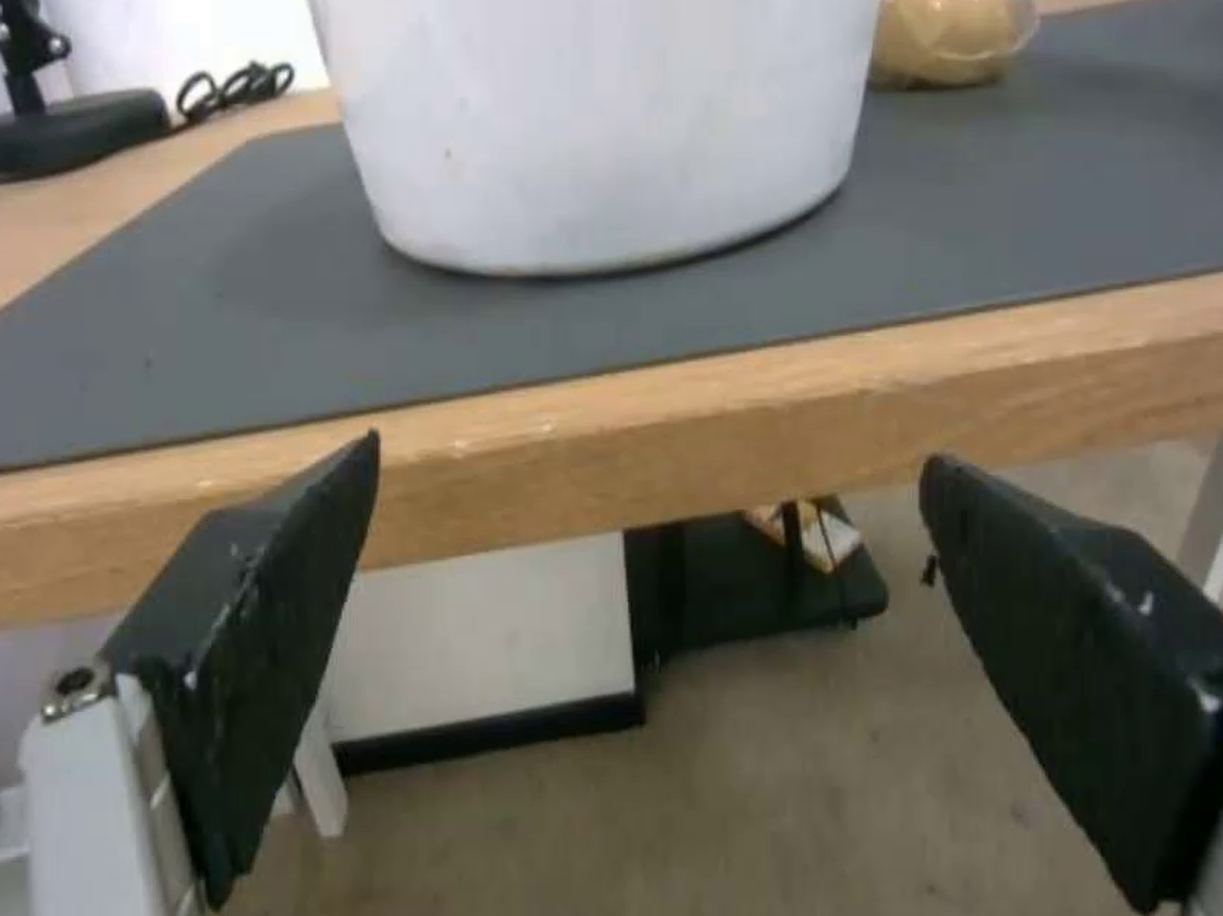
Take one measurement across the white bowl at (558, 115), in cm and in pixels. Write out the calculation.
Actual size: about 18.2 cm
Edge pixels: (342, 115), (860, 115)
Apparent size = 860 - 342 = 518 px
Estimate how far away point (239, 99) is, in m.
0.69
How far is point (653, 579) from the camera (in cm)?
121.3
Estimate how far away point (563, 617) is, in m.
1.07
